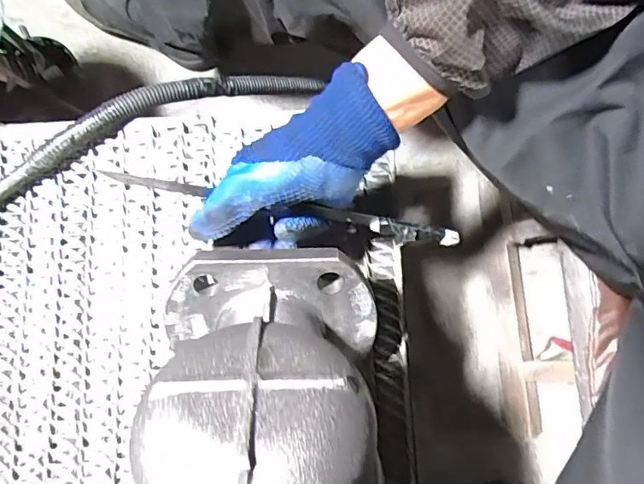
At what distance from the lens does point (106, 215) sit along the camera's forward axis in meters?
0.473

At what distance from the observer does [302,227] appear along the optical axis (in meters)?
0.363

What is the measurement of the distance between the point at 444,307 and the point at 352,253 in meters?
0.244

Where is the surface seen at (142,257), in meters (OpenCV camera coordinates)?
(-0.166, 0.015, 0.467)

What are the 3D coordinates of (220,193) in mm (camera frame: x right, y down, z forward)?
(-67, -32, 337)

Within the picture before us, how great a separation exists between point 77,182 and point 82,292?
0.105 m

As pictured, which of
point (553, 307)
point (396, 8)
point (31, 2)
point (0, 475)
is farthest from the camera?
point (31, 2)

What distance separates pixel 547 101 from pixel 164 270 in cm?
34.3

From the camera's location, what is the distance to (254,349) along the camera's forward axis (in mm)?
258

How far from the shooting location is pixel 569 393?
59.3cm

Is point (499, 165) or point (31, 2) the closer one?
point (499, 165)

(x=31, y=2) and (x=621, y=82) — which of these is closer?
(x=621, y=82)

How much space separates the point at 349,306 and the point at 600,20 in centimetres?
23.9

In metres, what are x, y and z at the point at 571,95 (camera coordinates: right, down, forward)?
(0.161, -0.094, 0.326)

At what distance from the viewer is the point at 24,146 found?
0.483m

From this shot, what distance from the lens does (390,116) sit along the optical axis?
0.318 m

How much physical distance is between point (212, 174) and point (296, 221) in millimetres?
157

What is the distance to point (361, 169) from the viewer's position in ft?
1.093

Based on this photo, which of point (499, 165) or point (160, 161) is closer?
point (499, 165)

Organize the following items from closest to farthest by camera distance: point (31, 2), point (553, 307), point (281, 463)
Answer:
point (281, 463) → point (553, 307) → point (31, 2)

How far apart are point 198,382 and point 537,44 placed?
0.864ft

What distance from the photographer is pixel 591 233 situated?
36.8cm

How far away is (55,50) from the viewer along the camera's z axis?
637 mm
